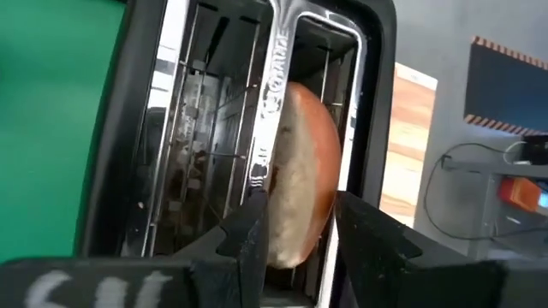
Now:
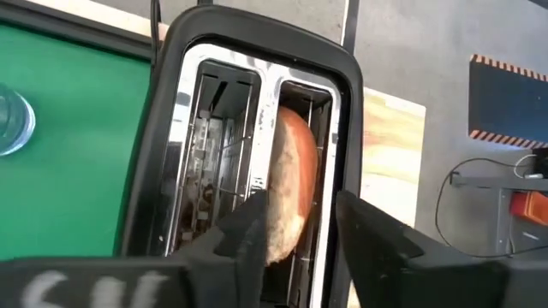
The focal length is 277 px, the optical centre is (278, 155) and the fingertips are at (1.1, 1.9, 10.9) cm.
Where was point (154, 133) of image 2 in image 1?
[129, 87]
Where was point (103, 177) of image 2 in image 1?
[66, 147]
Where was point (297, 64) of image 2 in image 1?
out of view
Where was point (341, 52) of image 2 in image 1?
out of view
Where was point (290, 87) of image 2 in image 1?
[307, 27]
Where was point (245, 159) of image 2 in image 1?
[248, 117]
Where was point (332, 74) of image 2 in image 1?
[359, 13]
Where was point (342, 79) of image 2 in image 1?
[371, 19]
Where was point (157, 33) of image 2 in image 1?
out of view
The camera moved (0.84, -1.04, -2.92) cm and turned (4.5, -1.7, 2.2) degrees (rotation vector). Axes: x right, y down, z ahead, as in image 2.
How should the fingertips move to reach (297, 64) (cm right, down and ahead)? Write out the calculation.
Match in image 1: out of view, so can't triangulate
Estimated depth ≈ 16.0 cm
Right of the camera = (x - centre x) * depth / focal length = (297 - 278) * 16.0 / 277 = 1.1 cm
Down from the camera = (y - centre y) * depth / focal length = (64 - 155) * 16.0 / 277 = -5.3 cm
Offset = (right, down, depth) - fingertips = (1.1, -5.3, 16.0) - (1.1, 1.9, 10.9) = (0.0, -7.2, 5.1) cm
Is that point where the fingertips would close? no
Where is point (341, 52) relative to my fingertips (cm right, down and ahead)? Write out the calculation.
Match in image 1: out of view, so can't triangulate
Estimated depth ≈ 17.1 cm
Right of the camera = (x - centre x) * depth / focal length = (341 - 278) * 17.1 / 277 = 3.9 cm
Down from the camera = (y - centre y) * depth / focal length = (52 - 155) * 17.1 / 277 = -6.4 cm
Offset = (right, down, depth) - fingertips = (3.9, -6.4, 17.1) - (1.1, 1.9, 10.9) = (2.8, -8.3, 6.2) cm
Is that point where the fingertips would close? no
